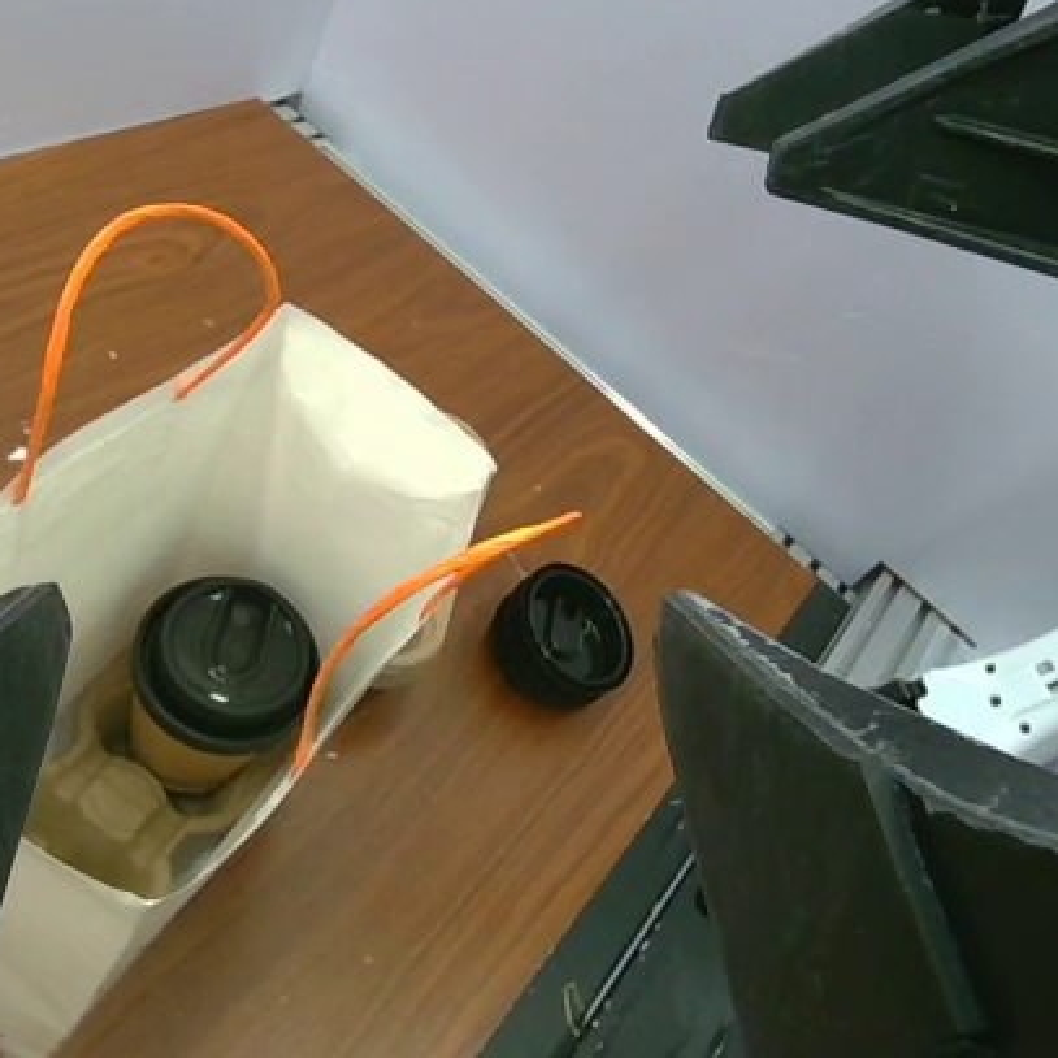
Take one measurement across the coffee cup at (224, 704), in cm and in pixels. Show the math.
Actual size ≈ 9.5 cm
Opposite edges: (224, 578), (224, 781)
Size in pixels = 781 − 578 = 203 px
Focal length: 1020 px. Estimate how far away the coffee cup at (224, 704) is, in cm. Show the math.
Distance from the camera = focal length × actual size ÷ size in pixels = 1020 × 9.5 ÷ 203 = 47.7 cm
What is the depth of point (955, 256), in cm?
74.4
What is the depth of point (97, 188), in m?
0.85
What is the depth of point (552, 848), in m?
0.60
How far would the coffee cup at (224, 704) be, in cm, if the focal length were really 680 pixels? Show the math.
Distance from the camera = focal length × actual size ÷ size in pixels = 680 × 9.5 ÷ 203 = 31.8 cm
